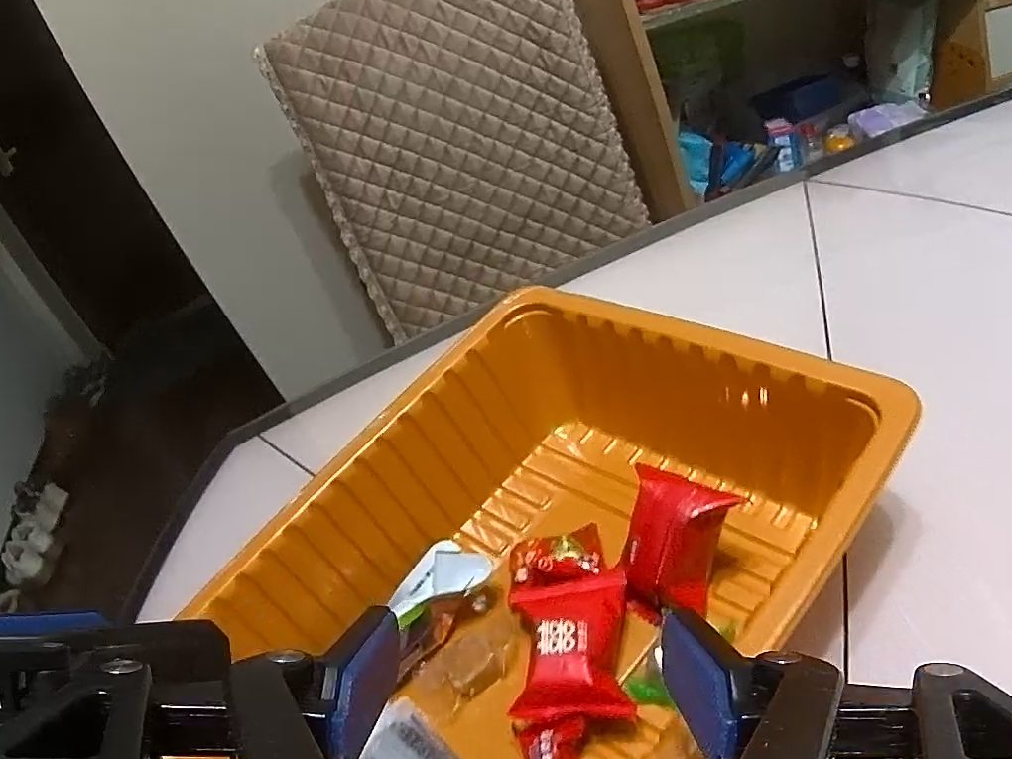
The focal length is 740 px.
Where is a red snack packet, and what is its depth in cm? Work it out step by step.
Pixel: (678, 518)
Edge pixels: (647, 609), (690, 480)
Size in pixels = sqrt((690 - 647)^2 + (609 - 480)^2) = 136 px
Actual size ≈ 5.4 cm
Distance = focal length * actual size / size in pixels = 740 * 5.4 / 136 = 29.4 cm
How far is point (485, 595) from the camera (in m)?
0.332
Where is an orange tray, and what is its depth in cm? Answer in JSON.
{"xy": [523, 433], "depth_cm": 38.4}
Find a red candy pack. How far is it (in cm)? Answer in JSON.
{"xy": [572, 620], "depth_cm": 27.8}
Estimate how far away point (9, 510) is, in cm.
198.3
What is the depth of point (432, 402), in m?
0.352
